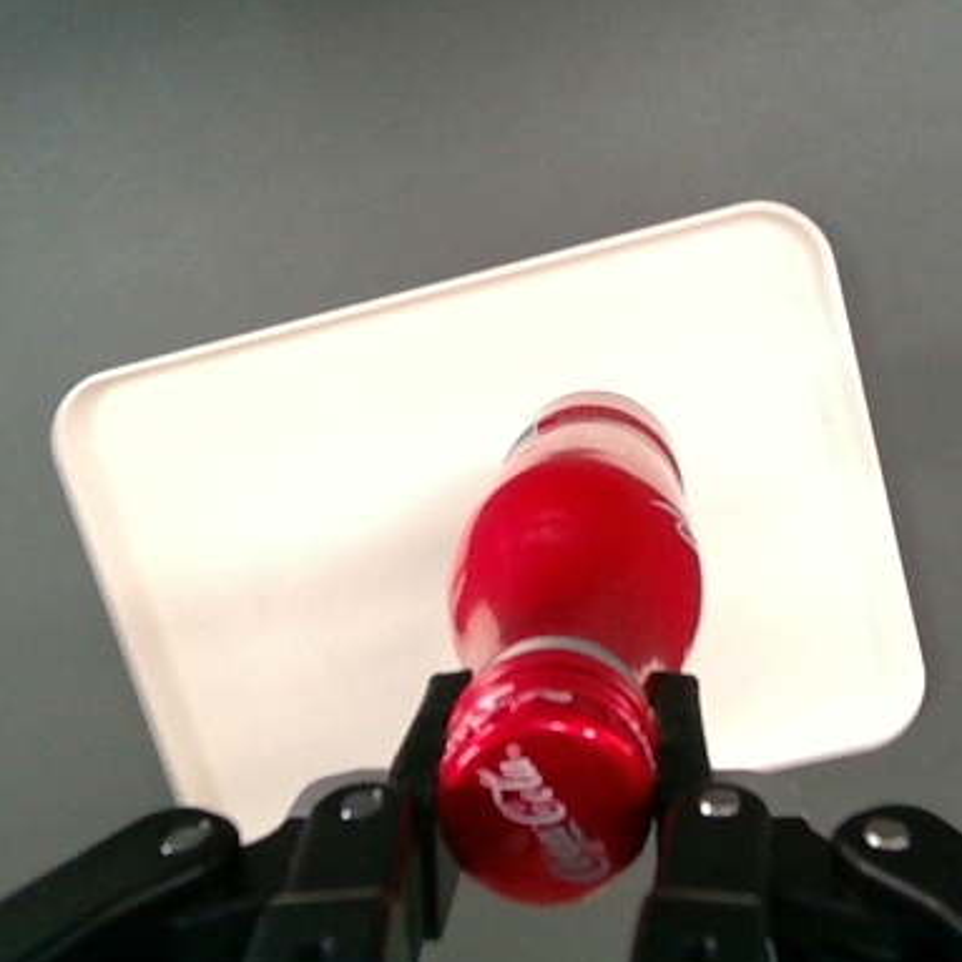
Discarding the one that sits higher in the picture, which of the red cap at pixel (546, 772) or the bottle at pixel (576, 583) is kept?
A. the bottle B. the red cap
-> B.
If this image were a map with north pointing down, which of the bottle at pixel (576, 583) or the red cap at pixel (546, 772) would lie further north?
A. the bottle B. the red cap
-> B.
